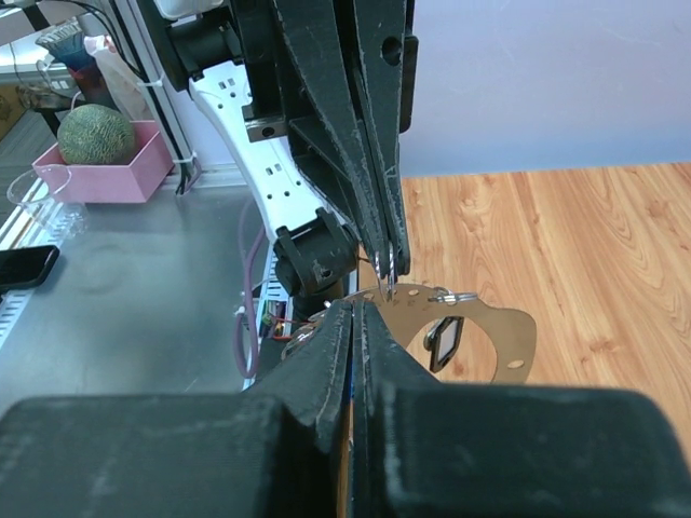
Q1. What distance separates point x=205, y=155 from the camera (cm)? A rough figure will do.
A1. That's 80 cm.

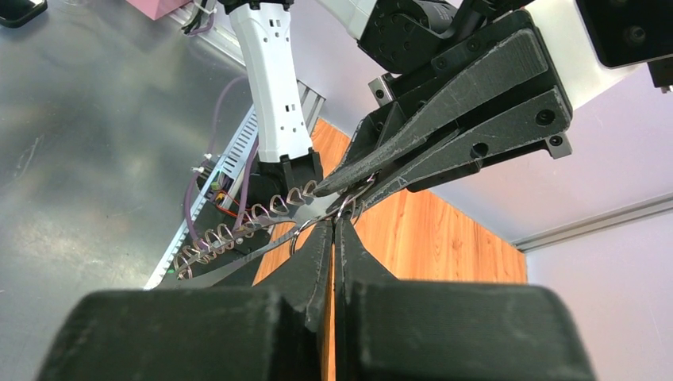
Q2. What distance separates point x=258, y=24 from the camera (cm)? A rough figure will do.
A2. That's 40 cm.

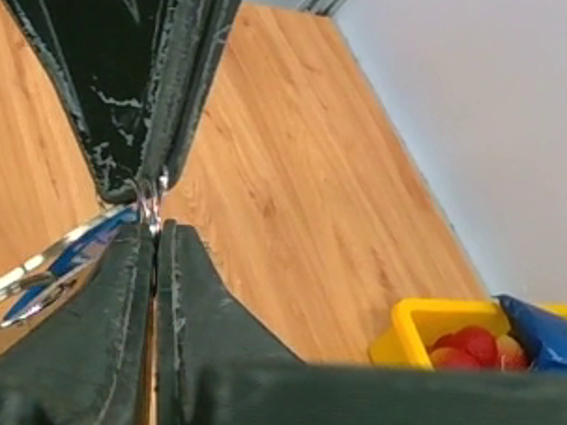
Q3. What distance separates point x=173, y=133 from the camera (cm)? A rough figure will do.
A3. That's 16 cm.

